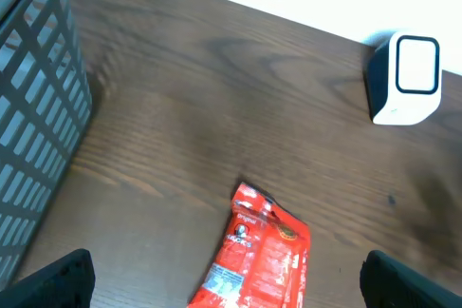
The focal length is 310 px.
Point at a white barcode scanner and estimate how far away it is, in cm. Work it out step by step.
Location: (403, 73)
Edges: (403, 32), (403, 125)
Apparent span = 125 − 32 = 93 px
Actual span ≈ 14.0 cm
Depth = focal length × actual span ÷ apparent span = 310 × 14.0 ÷ 93 = 46.7 cm
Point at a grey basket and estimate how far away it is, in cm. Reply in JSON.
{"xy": [7, 101], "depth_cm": 20.1}
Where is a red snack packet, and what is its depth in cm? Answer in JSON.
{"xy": [249, 296], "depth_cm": 36.1}
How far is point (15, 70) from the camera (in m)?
0.20
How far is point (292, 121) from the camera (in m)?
0.48
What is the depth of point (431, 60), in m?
0.45
